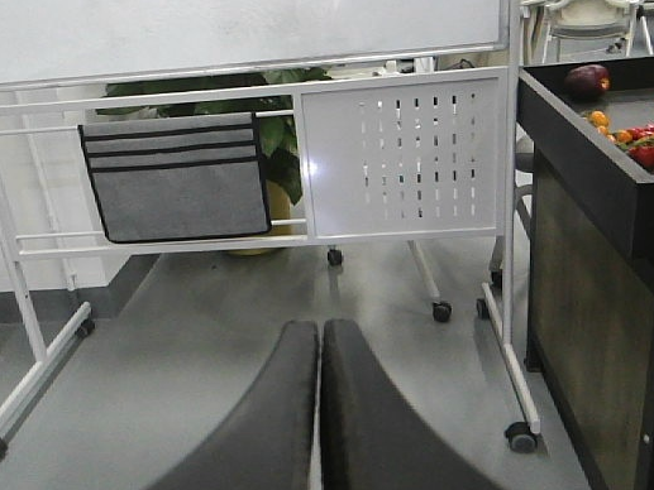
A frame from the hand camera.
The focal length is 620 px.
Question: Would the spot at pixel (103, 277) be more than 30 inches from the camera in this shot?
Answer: Yes.

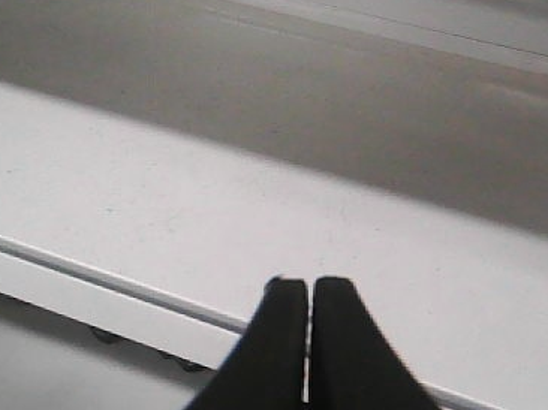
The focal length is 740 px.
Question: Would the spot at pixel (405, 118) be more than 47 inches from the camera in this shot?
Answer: No.

